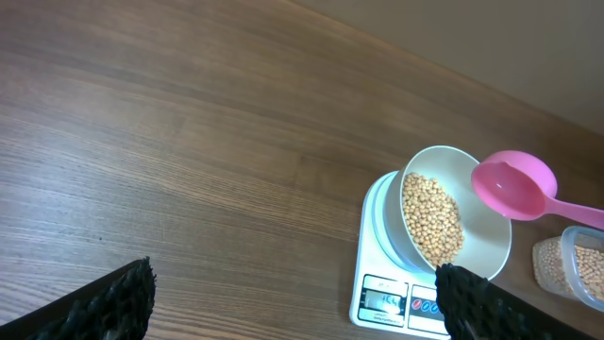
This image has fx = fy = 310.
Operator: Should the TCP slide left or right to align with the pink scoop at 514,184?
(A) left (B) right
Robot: (B) right
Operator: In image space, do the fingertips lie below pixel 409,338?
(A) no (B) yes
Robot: (A) no
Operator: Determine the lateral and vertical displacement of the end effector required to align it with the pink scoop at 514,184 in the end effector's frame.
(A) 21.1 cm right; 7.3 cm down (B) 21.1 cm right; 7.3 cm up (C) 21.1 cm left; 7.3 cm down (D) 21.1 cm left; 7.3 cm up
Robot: (A) 21.1 cm right; 7.3 cm down
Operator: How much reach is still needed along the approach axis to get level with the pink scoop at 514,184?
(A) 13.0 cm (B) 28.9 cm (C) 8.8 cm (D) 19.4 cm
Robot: (D) 19.4 cm
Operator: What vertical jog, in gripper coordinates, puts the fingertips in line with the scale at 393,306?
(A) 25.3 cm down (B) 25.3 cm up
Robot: (A) 25.3 cm down
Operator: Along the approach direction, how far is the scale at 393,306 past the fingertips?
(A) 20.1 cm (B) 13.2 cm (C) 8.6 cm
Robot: (A) 20.1 cm
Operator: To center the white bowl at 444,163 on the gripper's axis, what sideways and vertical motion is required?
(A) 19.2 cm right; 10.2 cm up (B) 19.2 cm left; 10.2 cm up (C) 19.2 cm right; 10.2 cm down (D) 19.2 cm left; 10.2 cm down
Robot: (C) 19.2 cm right; 10.2 cm down
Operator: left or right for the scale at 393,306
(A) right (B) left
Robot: (A) right
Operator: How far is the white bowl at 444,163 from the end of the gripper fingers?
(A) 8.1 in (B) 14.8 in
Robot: (B) 14.8 in
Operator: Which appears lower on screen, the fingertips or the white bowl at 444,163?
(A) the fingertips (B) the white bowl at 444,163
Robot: (A) the fingertips
